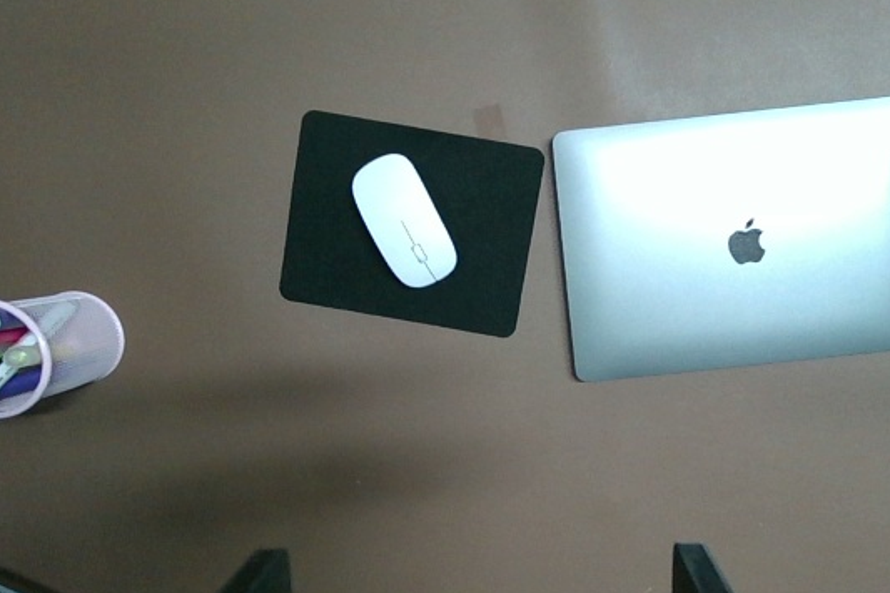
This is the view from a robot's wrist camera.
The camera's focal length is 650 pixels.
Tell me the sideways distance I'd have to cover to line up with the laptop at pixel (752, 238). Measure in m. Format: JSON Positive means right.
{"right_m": 0.197}
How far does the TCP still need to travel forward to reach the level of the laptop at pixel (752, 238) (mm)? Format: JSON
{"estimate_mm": 382}
